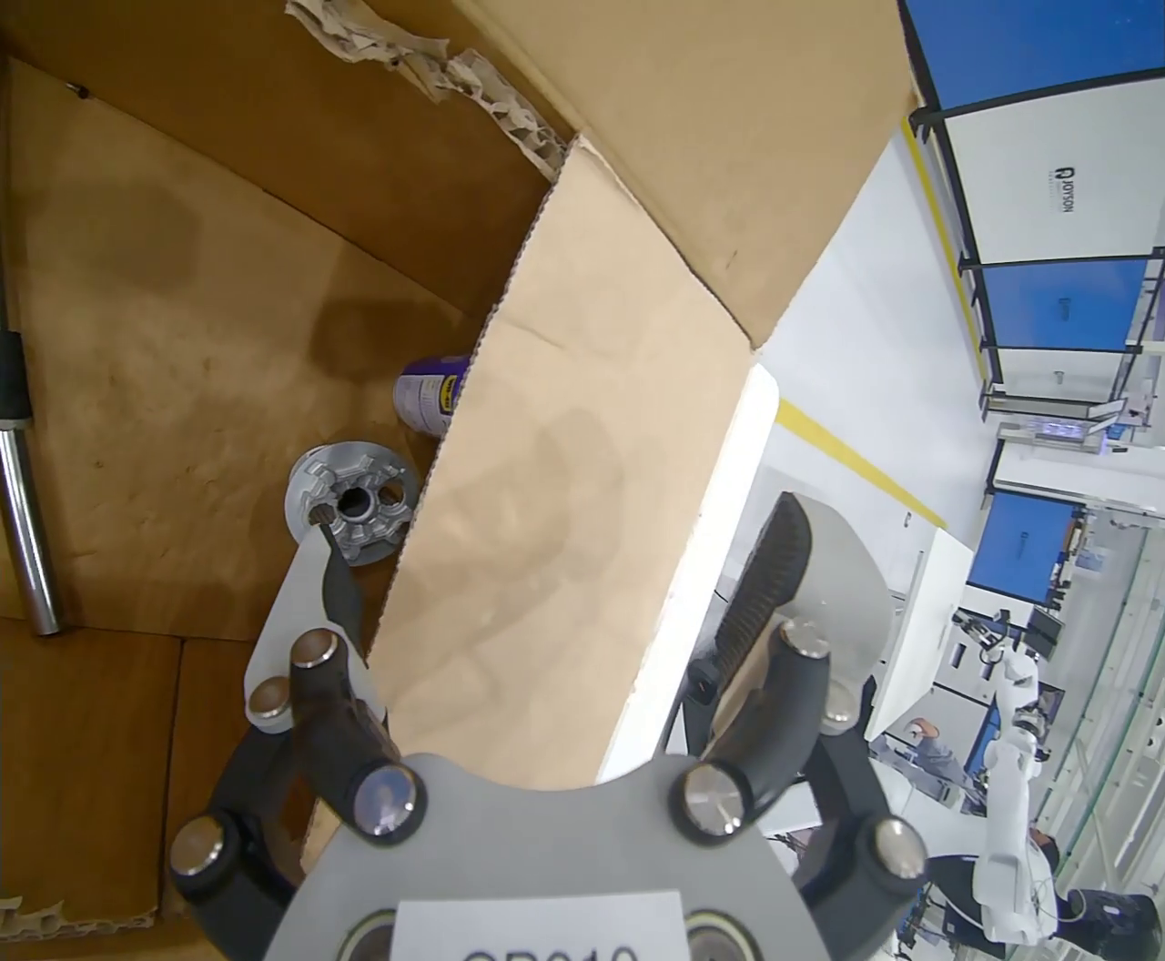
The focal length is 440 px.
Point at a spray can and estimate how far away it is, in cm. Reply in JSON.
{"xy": [426, 391], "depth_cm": 22.4}
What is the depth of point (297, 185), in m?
0.190
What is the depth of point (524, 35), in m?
0.105
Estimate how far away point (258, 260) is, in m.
0.209
